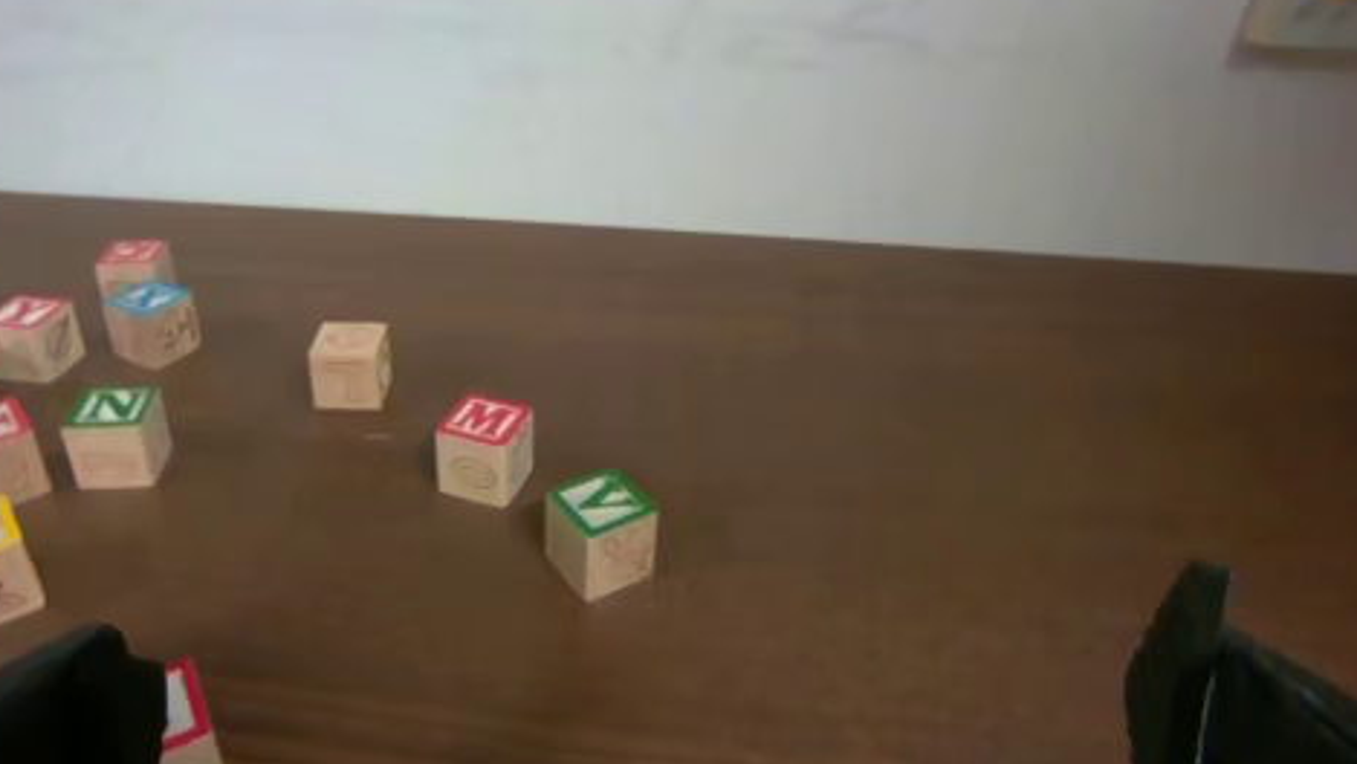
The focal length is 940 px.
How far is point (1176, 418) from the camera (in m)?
0.457
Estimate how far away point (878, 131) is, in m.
0.589
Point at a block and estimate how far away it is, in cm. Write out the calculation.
Location: (484, 432)
Opposite edges: (484, 397), (484, 502)
Span in pixels = 502 − 397 = 105 px
Physical span ≈ 4.2 cm
Depth = focal length × physical span ÷ span in pixels = 940 × 4.2 ÷ 105 = 37.6 cm
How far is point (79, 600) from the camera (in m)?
0.328
